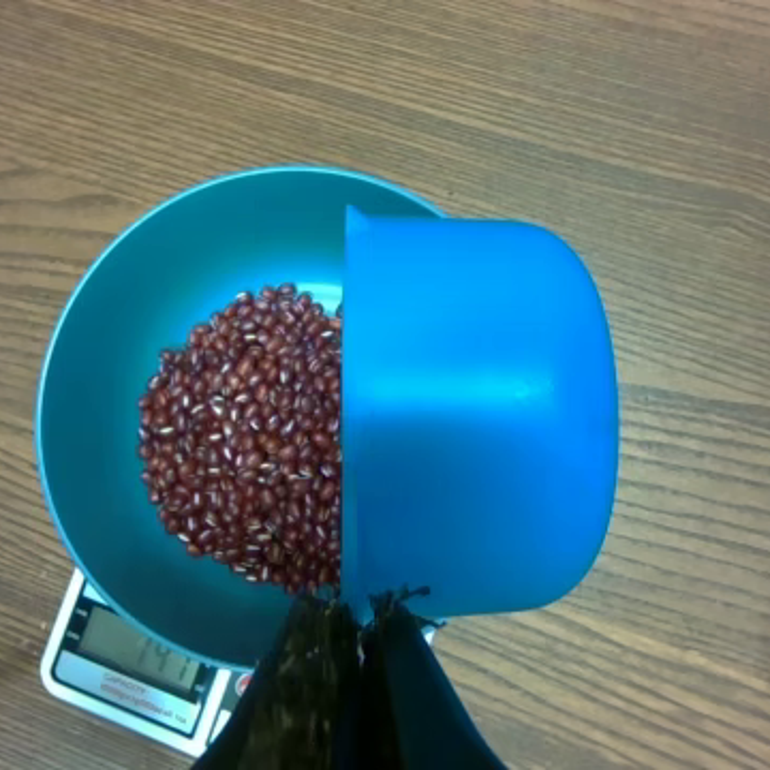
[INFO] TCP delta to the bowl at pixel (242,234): Left by 5.0 centimeters, then up by 1.1 centimeters, then forward by 19.6 centimeters
